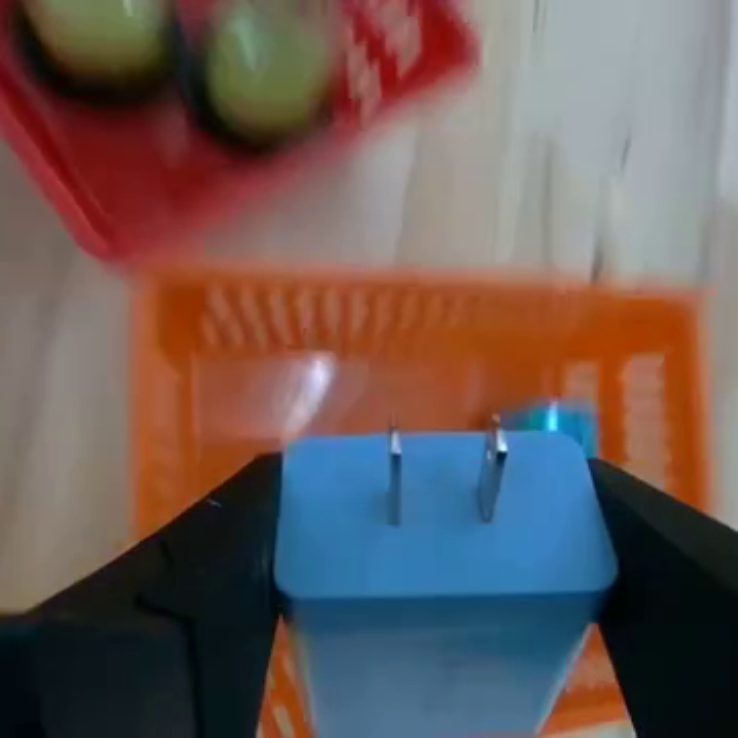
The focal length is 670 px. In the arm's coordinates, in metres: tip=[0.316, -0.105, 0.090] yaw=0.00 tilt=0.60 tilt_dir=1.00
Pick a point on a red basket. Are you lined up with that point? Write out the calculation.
Red basket: pixel (138, 177)
Where the gripper would land, going straight down: (433, 484)
Offset right in the image: about -0.048 m
Offset up in the image: about 0.087 m
Image right, in the arm's axes = (cos(yaw), sin(yaw)) = (cos(0.00), sin(0.00)) = (1.000, 0.000)
Image up, in the arm's axes = (-sin(yaw), cos(yaw)) = (0.000, 1.000)
Move = offset right * image right + offset up * image up = -0.048 * (1.000, 0.000) + 0.087 * (0.000, 1.000) = (-0.048, 0.087) m
New position = tip + move = (0.316, -0.105) + (-0.048, 0.087) = (0.268, -0.018) m
Length of the move = sqrt((-0.048)^2 + 0.087^2) = 0.099 m
Lined up (within 0.02 m)? 0.099 >= 0.02, so no
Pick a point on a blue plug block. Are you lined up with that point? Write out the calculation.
Blue plug block: pixel (443, 603)
Where the gripper would land, going straight down: (433, 484)
Offset right in the image: about -0.010 m
Offset up in the image: about -0.013 m
Image right, in the arm's axes = (cos(yaw), sin(yaw)) = (cos(0.00), sin(0.00)) = (1.000, 0.000)
Image up, in the arm's axes = (-sin(yaw), cos(yaw)) = (0.000, 1.000)
Move = offset right * image right + offset up * image up = -0.010 * (1.000, 0.000) + (-0.013) * (0.000, 1.000) = (-0.010, -0.013) m
New position = tip + move = (0.316, -0.105) + (-0.010, -0.013) = (0.306, -0.118) m
Length of the move = sqrt((-0.010)^2 + (-0.013)^2) = 0.016 m
Lined up (within 0.02 m)? 0.016 < 0.02, so yes
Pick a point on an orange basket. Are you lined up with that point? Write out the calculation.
Orange basket: pixel (279, 355)
Where the gripper would land, going straight down: (433, 484)
Offset right in the image: about -0.004 m
Offset up in the image: about 0.035 m
Image right, in the arm's axes = (cos(yaw), sin(yaw)) = (cos(0.00), sin(0.00)) = (1.000, 0.000)
Image up, in the arm's axes = (-sin(yaw), cos(yaw)) = (0.000, 1.000)
Move = offset right * image right + offset up * image up = -0.004 * (1.000, 0.000) + 0.035 * (0.000, 1.000) = (-0.004, 0.035) m
New position = tip + move = (0.316, -0.105) + (-0.004, 0.035) = (0.312, -0.070) m
Length of the move = sqrt((-0.004)^2 + 0.035^2) = 0.035 m
Lined up (within 0.02 m)? 0.035 >= 0.02, so no
